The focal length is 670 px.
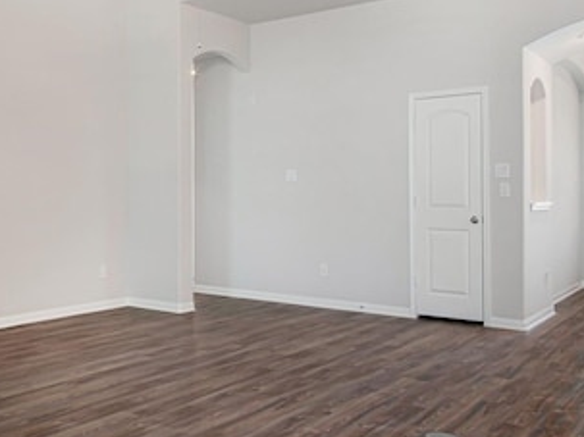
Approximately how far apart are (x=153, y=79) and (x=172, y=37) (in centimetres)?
46

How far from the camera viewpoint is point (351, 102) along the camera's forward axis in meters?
6.81

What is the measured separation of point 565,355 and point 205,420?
9.76ft

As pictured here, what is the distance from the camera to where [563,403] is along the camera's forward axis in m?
4.04

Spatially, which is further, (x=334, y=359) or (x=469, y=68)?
(x=469, y=68)

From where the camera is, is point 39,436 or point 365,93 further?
point 365,93

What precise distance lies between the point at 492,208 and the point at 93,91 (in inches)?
151

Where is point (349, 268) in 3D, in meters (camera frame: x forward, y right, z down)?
(6.87, 0.55, 0.49)

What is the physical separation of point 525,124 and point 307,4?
2.31 m

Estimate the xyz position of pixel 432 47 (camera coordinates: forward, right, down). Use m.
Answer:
(6.37, 1.27, -1.59)

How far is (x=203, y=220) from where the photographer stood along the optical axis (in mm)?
7877

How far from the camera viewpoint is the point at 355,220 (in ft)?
22.4

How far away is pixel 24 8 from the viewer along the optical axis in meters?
5.59

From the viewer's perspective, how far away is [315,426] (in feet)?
11.3

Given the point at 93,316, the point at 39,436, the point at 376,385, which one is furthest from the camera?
the point at 93,316

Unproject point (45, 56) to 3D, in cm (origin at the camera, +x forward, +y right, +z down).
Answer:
(581, -223, -147)

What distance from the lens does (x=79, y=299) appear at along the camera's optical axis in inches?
245

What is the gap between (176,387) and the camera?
4.01 metres

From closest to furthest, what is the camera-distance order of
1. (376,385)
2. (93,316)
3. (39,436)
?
1. (39,436)
2. (376,385)
3. (93,316)

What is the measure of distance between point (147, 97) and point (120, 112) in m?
0.33

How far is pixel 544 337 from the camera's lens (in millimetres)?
5797

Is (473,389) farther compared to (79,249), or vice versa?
(79,249)

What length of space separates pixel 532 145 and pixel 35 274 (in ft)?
16.4
